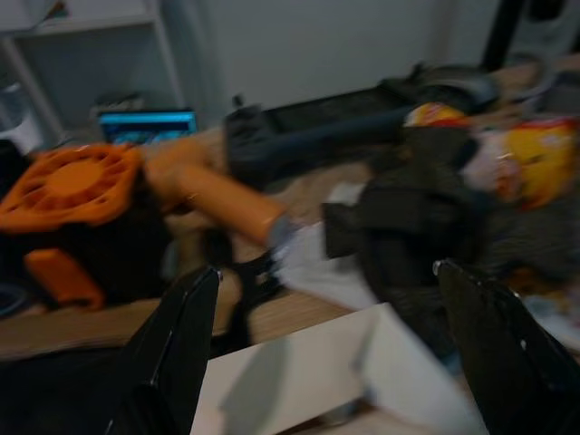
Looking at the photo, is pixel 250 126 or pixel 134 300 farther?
pixel 250 126

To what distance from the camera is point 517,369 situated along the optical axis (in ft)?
0.228

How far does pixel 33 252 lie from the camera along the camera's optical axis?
0.172 metres

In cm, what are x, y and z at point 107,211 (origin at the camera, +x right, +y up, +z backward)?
(-8.4, 0.2, -16.6)

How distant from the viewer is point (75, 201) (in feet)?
0.565

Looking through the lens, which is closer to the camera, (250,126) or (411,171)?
(411,171)

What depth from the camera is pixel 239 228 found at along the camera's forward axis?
243mm

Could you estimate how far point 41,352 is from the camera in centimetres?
17.5

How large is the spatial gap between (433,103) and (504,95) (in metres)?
0.124

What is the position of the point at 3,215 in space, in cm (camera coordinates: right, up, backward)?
(-13.0, 0.0, -16.4)

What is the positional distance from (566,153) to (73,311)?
0.277m

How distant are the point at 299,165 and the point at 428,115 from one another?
9.9cm

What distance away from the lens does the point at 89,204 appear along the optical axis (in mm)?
167

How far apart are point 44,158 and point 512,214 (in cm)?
22.9

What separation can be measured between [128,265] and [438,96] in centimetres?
26.1

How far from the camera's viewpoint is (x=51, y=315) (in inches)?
8.05

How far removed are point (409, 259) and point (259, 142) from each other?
0.476 ft

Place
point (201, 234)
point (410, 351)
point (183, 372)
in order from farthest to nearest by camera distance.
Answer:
point (201, 234) > point (410, 351) > point (183, 372)

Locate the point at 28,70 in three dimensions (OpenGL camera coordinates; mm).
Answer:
(-729, 402, -1010)

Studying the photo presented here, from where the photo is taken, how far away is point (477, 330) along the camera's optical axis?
8.5 cm

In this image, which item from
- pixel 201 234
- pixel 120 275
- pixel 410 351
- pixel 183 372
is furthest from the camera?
pixel 201 234

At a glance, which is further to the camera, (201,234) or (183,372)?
(201,234)

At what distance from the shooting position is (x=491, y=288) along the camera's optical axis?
83 millimetres
